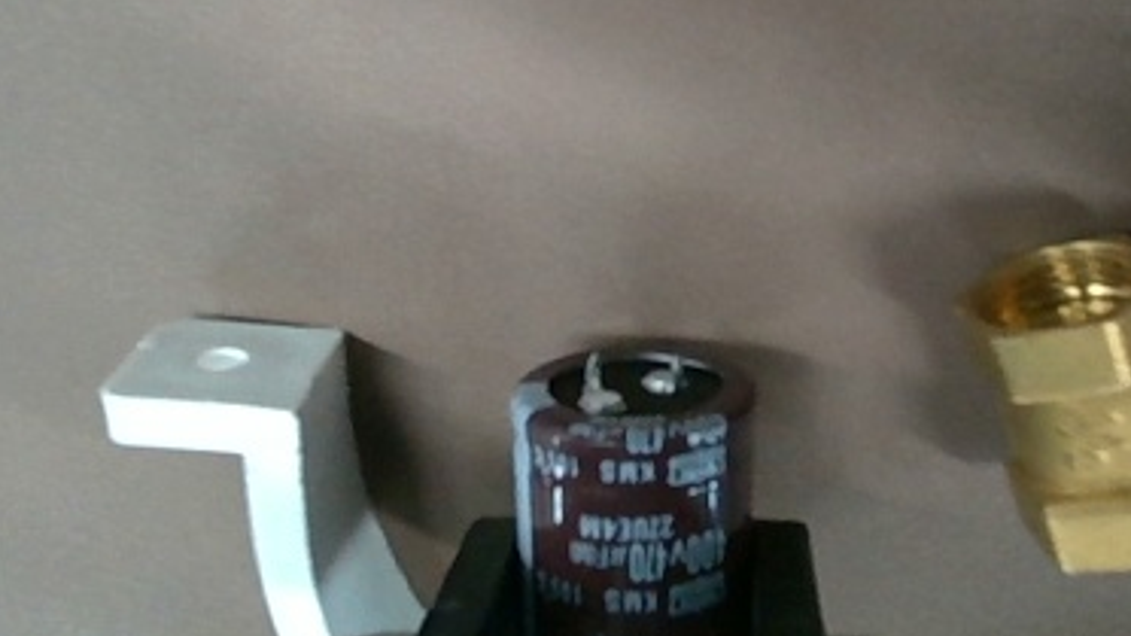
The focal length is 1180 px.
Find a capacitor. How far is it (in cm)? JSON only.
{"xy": [633, 436], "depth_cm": 13.6}
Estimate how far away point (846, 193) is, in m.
0.155
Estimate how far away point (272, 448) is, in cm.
14.9
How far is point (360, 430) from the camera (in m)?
0.175
